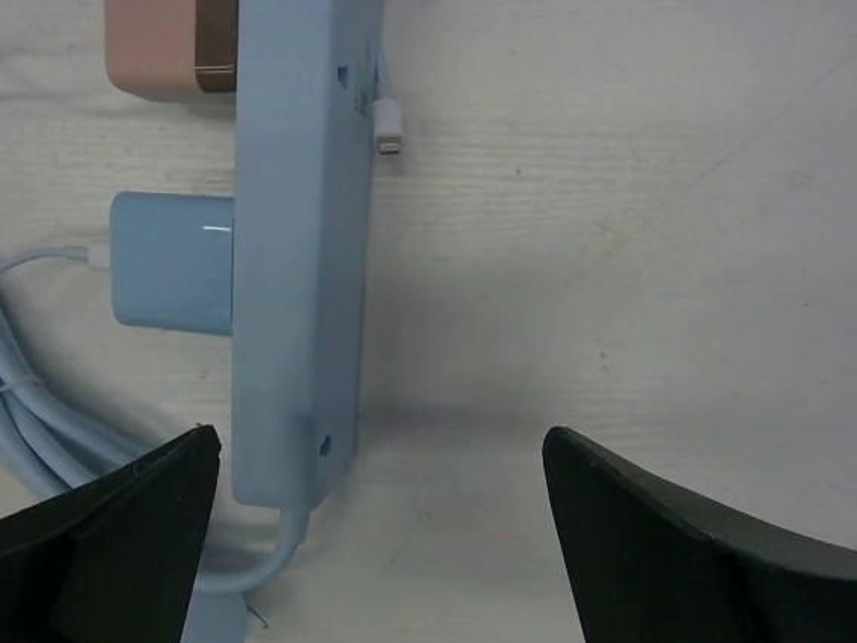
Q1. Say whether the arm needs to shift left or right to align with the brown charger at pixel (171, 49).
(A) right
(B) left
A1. (B) left

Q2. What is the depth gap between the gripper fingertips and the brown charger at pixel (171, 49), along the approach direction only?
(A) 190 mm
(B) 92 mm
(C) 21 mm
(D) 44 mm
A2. (B) 92 mm

